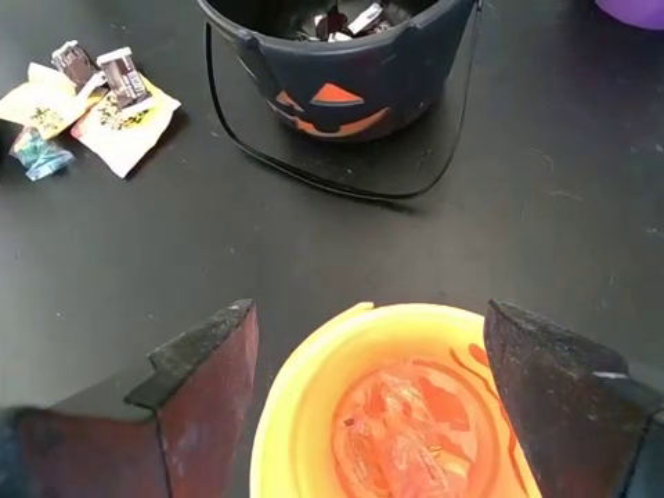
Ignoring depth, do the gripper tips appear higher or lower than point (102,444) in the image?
higher

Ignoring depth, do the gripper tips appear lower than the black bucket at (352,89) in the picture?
yes

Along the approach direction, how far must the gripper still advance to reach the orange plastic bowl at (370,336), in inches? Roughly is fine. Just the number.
4

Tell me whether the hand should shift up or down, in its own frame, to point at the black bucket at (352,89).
up

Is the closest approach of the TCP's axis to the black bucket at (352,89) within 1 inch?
no

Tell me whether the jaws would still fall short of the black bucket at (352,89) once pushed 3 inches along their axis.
yes

